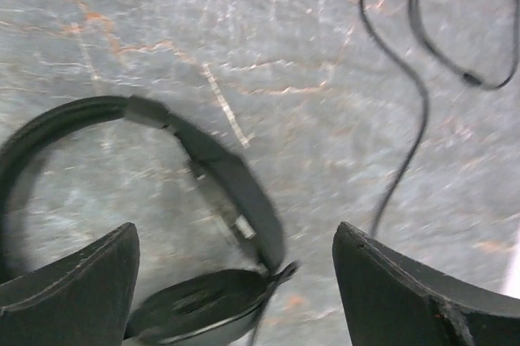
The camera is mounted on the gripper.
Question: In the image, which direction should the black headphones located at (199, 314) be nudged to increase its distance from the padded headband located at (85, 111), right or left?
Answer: right

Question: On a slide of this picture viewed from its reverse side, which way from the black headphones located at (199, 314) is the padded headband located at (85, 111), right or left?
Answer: right

